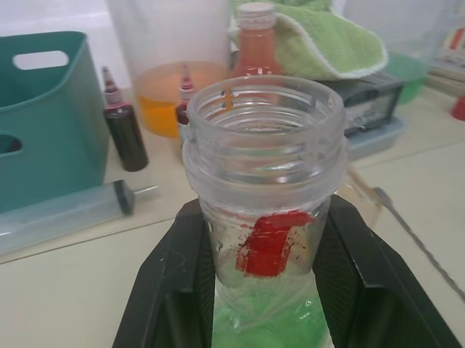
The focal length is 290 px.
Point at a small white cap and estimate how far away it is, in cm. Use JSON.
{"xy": [256, 16], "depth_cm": 28.0}
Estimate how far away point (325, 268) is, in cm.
7.2
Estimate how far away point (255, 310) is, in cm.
8.7
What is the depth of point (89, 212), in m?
0.311
